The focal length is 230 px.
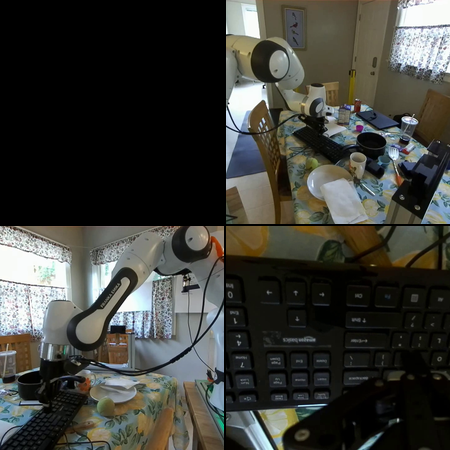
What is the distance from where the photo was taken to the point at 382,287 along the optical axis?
0.608 feet

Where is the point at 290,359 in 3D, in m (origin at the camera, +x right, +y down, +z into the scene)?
(-0.041, 0.019, 0.208)

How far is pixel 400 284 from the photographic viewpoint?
18.7cm

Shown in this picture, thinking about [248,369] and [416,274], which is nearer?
[416,274]

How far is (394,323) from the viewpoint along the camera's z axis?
0.198 meters

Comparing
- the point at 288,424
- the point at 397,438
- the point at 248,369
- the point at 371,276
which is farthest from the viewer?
the point at 288,424

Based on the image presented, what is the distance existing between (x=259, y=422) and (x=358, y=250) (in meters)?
0.235

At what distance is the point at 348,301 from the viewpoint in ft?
0.620

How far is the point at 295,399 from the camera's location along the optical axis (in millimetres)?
224

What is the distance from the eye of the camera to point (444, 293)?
188 mm

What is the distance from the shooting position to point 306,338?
201 millimetres

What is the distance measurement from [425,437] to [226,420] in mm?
256

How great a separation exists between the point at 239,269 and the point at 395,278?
0.390 feet

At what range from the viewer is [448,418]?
0.092 m

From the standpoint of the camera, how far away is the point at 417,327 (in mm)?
200

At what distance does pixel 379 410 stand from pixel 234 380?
0.476 feet

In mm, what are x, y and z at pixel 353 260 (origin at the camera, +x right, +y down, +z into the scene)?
(13, -64, 189)

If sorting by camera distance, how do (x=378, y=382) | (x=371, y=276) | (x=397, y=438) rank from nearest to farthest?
(x=397, y=438) < (x=378, y=382) < (x=371, y=276)

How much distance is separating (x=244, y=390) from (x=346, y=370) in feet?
0.304

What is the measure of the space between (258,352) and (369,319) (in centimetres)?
9.8

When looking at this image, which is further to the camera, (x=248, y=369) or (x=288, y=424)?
(x=288, y=424)

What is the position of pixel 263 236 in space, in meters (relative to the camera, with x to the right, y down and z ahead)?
(-0.059, -0.082, 0.196)

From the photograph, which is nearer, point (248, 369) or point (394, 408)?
point (394, 408)
